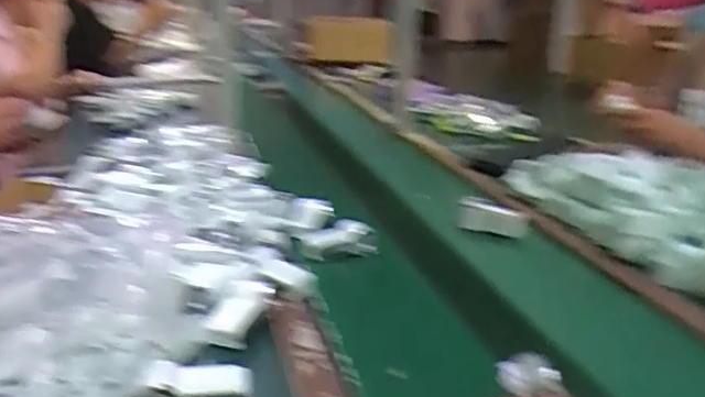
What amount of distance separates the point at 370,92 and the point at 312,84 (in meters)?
0.331

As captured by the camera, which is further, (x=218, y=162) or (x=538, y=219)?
(x=218, y=162)

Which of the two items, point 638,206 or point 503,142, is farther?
point 503,142

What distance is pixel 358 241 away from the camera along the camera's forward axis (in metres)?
0.881

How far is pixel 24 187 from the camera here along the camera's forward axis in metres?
0.997

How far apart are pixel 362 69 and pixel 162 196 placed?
1550 millimetres

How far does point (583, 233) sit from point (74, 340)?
733 mm

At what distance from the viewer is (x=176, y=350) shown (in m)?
0.608

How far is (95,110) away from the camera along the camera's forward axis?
5.350 feet

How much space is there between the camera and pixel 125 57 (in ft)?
6.773

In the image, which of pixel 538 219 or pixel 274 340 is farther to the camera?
pixel 538 219

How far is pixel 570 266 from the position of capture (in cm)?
87.1

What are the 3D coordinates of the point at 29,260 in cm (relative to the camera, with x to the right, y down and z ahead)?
(-33.8, 6.4, 67.3)

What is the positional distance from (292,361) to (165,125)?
88.3 centimetres

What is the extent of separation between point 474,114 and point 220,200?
0.872 m

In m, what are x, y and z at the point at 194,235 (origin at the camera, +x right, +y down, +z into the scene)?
(-0.199, 0.047, 0.808)

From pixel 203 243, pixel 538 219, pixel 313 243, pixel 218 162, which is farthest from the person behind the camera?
pixel 218 162

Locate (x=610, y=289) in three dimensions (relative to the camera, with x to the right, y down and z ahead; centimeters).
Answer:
(34.6, 12.3, 85.1)

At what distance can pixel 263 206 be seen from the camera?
93.0 cm

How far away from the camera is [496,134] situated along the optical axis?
5.244ft

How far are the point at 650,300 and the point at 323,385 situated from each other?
44.7cm

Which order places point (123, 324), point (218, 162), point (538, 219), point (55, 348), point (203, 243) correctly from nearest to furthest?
point (55, 348), point (123, 324), point (203, 243), point (538, 219), point (218, 162)

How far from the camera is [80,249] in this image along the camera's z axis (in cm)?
70.8
